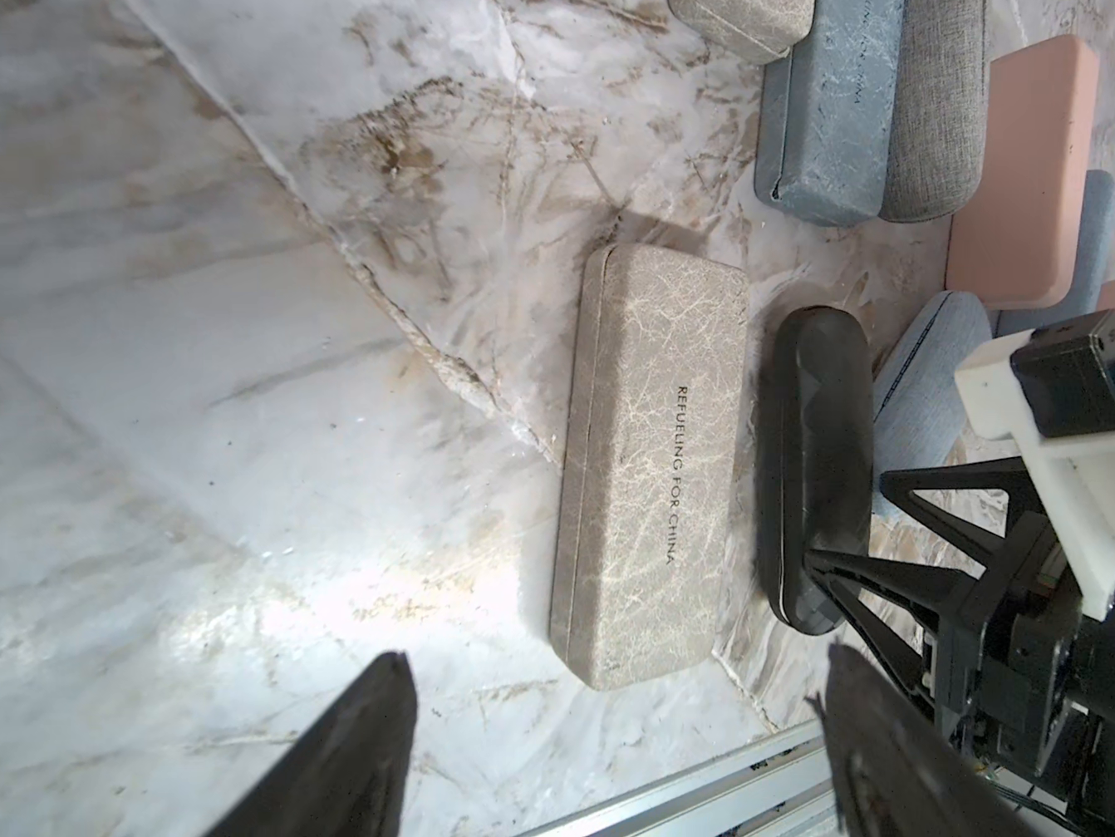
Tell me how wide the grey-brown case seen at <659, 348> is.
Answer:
7.1 cm.
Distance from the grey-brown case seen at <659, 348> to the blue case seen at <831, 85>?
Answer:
15.3 cm.
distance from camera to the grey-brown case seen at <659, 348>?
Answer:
21.3 cm.
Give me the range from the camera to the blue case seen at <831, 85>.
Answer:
26.3 cm.
